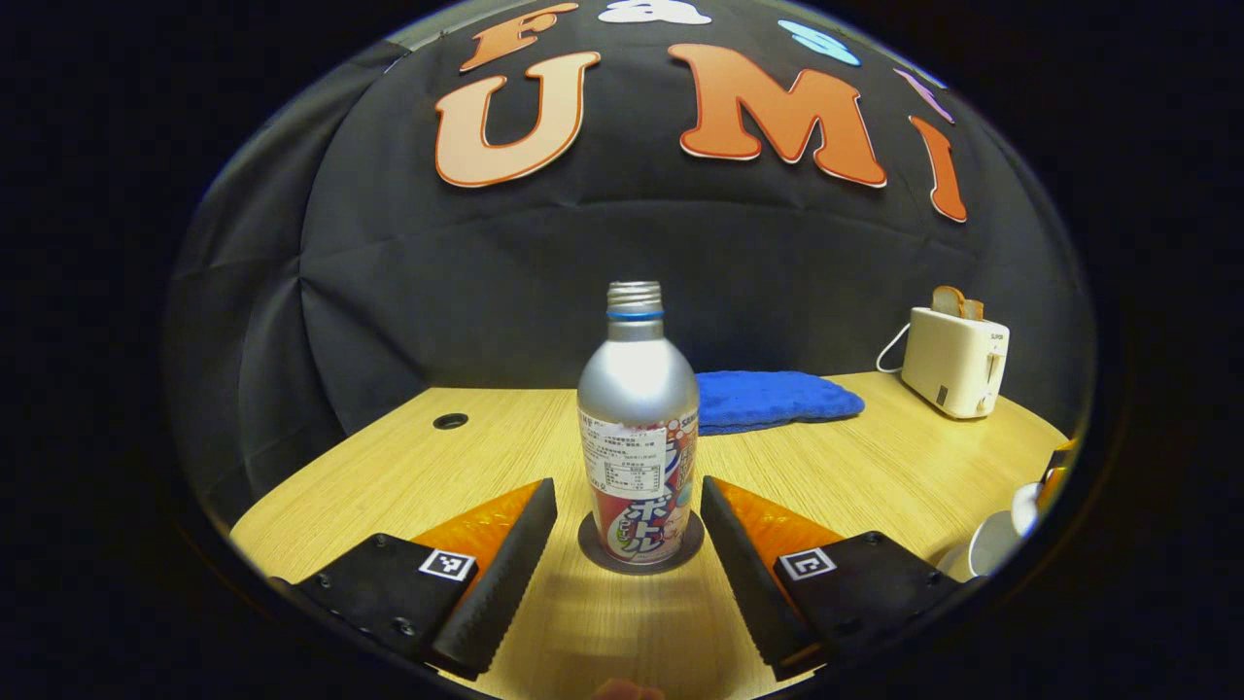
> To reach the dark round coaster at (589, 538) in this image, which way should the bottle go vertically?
Down.
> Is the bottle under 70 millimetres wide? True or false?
True.
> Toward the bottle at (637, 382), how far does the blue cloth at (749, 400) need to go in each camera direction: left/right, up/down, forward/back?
Left by 136 millimetres, up by 44 millimetres and back by 205 millimetres.
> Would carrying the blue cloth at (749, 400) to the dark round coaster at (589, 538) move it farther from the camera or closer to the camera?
Closer.
